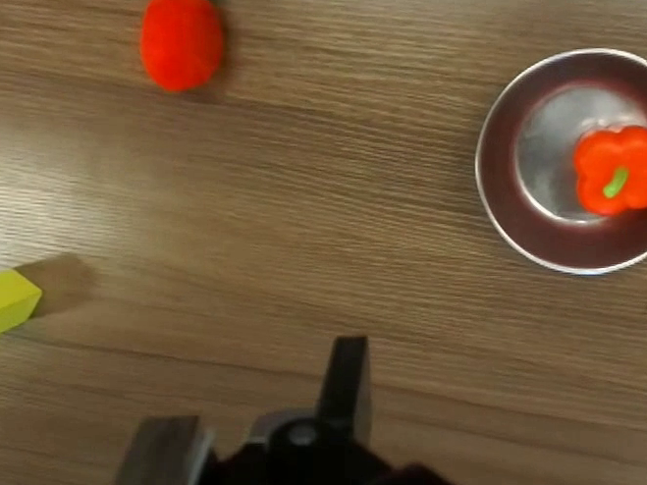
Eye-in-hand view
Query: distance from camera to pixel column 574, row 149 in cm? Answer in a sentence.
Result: The distance between the lens and pixel column 574, row 149 is 41.1 centimetres.
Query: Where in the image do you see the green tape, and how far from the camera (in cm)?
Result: I don't see any green tape in this image.
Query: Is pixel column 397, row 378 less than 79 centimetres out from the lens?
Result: yes
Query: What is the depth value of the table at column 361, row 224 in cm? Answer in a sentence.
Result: The camera depth at the table at column 361, row 224 is 46.6 centimetres.
